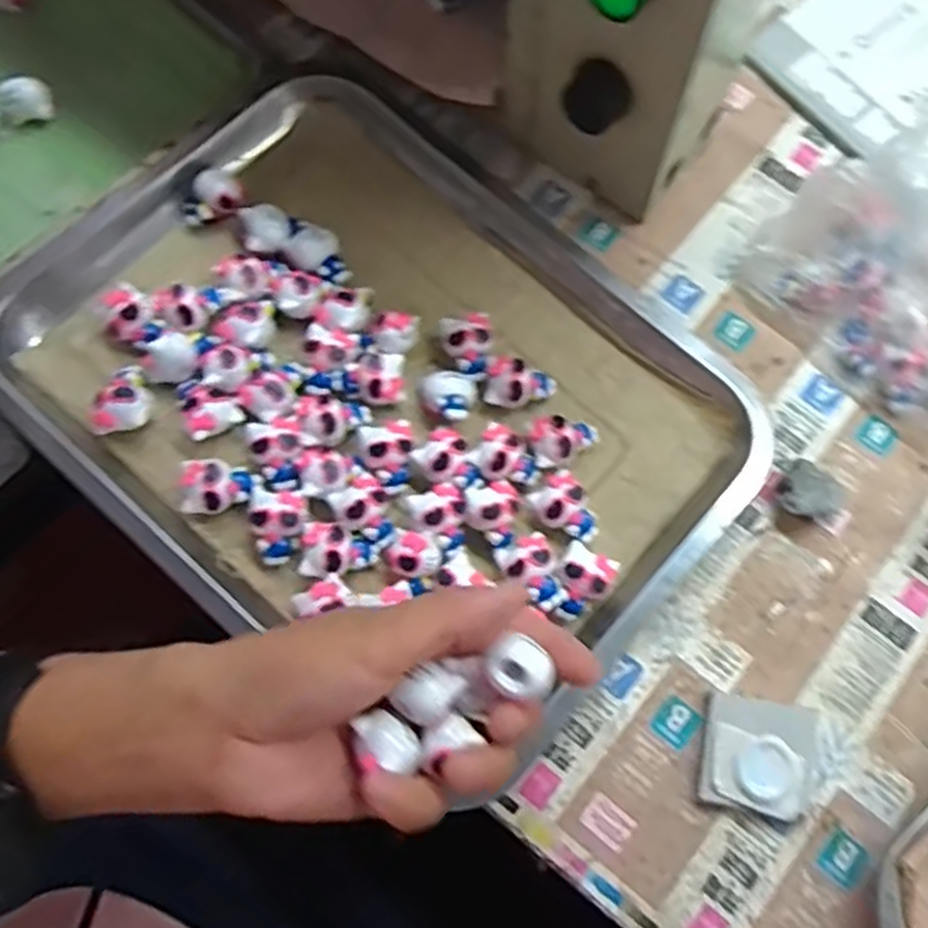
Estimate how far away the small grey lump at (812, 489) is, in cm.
41.3
